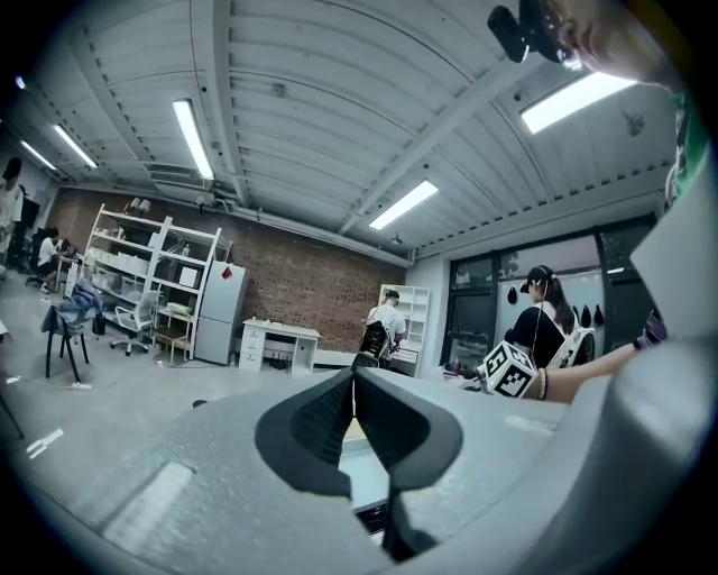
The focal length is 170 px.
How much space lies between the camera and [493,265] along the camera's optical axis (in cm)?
258.7

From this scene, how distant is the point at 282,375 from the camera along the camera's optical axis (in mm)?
2441

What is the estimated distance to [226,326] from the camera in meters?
2.150

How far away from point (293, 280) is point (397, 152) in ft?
8.914

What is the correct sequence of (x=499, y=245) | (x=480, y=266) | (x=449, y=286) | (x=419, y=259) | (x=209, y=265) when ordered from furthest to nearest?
(x=419, y=259), (x=449, y=286), (x=480, y=266), (x=499, y=245), (x=209, y=265)

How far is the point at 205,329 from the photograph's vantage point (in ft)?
6.589

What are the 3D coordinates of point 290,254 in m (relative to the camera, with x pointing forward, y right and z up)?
(3.200, -1.301, 0.614)

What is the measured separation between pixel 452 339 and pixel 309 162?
12.782 feet

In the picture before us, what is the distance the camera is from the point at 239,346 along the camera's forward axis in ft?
8.602

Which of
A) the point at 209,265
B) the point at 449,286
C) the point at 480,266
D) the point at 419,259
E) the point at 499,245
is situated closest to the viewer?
the point at 209,265

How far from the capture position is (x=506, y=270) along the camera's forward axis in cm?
238.1

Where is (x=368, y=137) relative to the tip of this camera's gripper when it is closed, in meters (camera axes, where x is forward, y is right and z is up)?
(1.328, 0.124, 1.596)

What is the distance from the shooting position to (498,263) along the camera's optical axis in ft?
8.246

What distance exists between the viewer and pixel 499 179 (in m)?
1.481

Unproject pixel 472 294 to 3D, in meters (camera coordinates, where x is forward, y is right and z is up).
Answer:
(2.855, 2.223, -0.179)

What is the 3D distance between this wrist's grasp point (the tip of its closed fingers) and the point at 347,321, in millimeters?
3583

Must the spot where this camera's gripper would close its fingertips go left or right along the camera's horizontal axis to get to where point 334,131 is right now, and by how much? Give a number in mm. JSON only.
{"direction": "left", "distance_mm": 228}

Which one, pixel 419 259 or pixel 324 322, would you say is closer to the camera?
pixel 324 322

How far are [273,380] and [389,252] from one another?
3713 mm

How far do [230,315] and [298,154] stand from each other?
2.425 m

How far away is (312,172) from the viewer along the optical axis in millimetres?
2055

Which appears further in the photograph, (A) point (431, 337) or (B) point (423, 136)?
(A) point (431, 337)

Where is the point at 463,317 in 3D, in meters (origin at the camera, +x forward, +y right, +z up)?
(2.952, 2.101, -0.621)

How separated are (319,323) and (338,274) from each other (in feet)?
3.637

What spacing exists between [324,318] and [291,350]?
0.921m

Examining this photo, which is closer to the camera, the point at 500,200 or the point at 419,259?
the point at 500,200

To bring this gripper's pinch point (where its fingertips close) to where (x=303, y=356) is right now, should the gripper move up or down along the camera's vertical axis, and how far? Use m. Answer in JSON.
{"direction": "down", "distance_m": 1.277}
